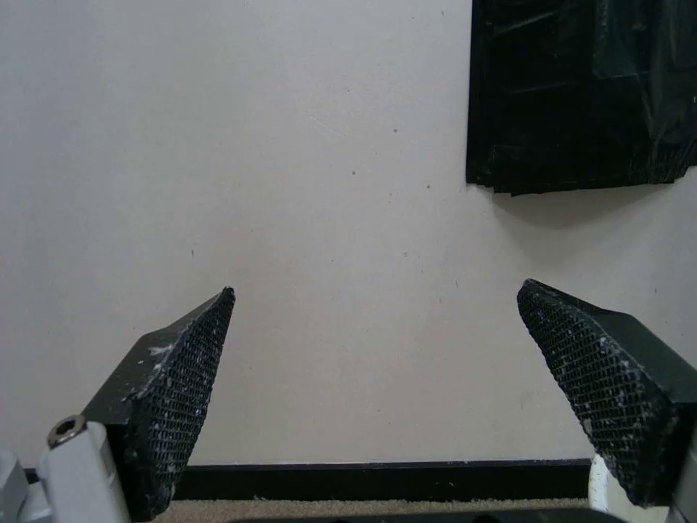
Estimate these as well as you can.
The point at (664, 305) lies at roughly 51.0 cm from the camera.
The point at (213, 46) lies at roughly 49.7 cm from the camera.
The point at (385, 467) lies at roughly 60.1 cm from the camera.
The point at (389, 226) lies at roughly 52.5 cm from the camera.
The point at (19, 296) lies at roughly 59.9 cm from the camera.
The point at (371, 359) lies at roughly 57.0 cm from the camera.
